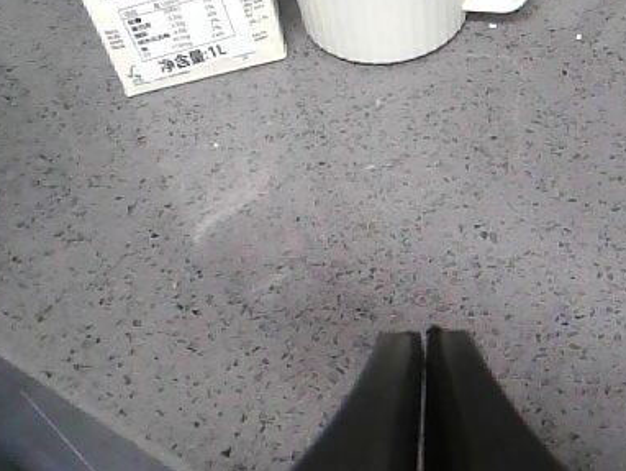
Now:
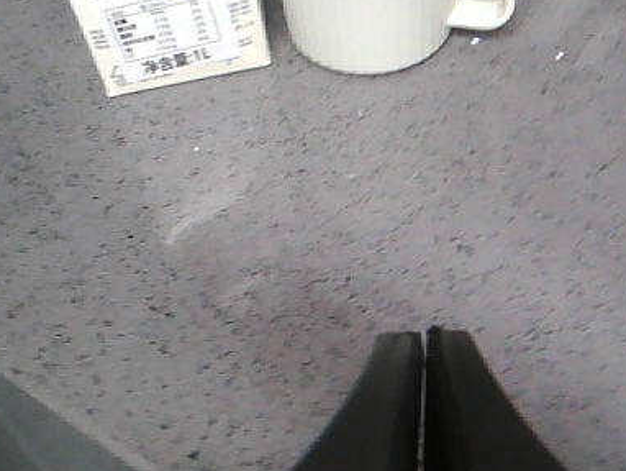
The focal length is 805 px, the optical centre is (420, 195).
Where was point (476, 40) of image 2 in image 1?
[492, 24]
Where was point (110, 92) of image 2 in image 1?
[128, 92]
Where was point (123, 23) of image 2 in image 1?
[138, 22]
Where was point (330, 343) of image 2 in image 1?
[358, 336]
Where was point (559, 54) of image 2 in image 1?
[578, 36]
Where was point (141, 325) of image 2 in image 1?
[169, 324]
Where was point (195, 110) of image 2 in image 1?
[214, 108]
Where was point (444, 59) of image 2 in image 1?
[461, 46]
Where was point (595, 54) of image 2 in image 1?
[616, 34]
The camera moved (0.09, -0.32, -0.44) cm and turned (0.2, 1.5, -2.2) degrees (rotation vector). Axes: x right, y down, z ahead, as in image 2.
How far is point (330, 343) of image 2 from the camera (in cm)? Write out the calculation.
Same point in image 1: (358, 336)
Lens distortion: small
Without the rotation = (358, 336) rotated by (-0.2, -1.5, 2.2) degrees = (331, 336)
Disparity in y = 336 − 343 = -7 px, too small to triangulate
Estimated depth ≈ 26.8 cm
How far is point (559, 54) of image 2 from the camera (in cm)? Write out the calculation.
Same point in image 1: (578, 36)
Lens distortion: small
Without the rotation = (578, 36) rotated by (-0.2, -1.5, 2.2) degrees = (562, 45)
Disparity in y = 45 − 54 = -9 px, too small to triangulate
Estimated depth ≈ 36.7 cm
